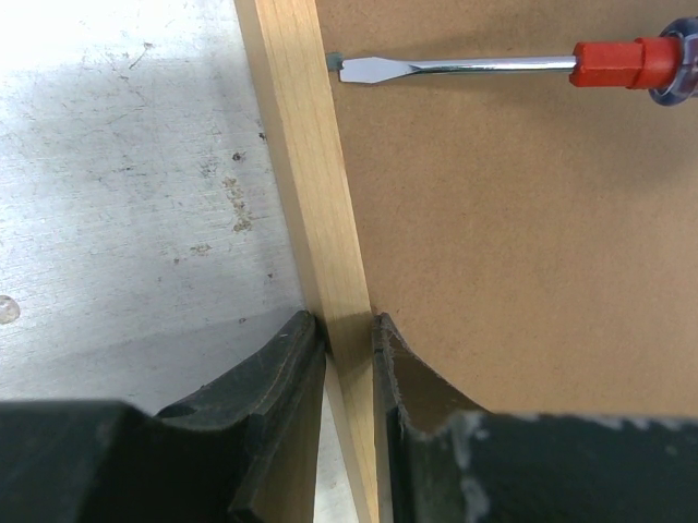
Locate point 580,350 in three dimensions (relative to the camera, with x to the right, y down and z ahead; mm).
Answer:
(108, 41, 215)

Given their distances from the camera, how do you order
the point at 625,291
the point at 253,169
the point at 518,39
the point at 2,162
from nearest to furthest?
the point at 2,162
the point at 253,169
the point at 518,39
the point at 625,291

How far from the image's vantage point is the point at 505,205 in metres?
0.172

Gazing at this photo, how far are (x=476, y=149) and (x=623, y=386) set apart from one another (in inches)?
6.48

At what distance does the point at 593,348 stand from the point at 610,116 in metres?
0.106

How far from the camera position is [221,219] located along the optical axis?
13.2cm

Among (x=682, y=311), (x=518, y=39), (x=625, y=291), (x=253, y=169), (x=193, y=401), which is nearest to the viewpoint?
(x=193, y=401)

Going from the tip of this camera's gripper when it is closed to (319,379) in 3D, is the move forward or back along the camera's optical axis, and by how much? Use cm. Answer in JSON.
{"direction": "back", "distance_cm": 5.9}

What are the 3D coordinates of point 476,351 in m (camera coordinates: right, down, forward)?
(0.050, 0.035, 0.183)

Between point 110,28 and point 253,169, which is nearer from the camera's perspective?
point 110,28

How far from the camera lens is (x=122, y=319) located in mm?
126

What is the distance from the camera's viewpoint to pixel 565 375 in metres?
0.214

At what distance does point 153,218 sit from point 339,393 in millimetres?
70

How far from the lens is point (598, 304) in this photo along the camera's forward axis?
0.698 feet

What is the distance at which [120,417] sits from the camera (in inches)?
1.33

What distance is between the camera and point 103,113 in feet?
0.370

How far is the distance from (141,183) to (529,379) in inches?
6.72

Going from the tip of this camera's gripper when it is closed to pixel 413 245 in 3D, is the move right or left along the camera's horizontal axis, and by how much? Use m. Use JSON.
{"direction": "right", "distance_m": 0.023}

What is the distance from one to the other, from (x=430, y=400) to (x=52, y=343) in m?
0.098

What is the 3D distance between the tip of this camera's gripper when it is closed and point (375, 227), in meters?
0.031

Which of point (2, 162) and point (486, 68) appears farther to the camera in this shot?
point (486, 68)

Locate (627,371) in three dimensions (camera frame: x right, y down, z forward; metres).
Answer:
(0.145, 0.057, 0.239)

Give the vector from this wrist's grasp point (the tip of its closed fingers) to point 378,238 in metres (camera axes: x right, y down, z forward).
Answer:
(0.011, -0.026, 0.002)

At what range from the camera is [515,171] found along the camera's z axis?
0.557 ft

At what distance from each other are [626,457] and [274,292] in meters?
0.121

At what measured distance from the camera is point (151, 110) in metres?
0.117

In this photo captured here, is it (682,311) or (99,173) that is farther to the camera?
(682,311)
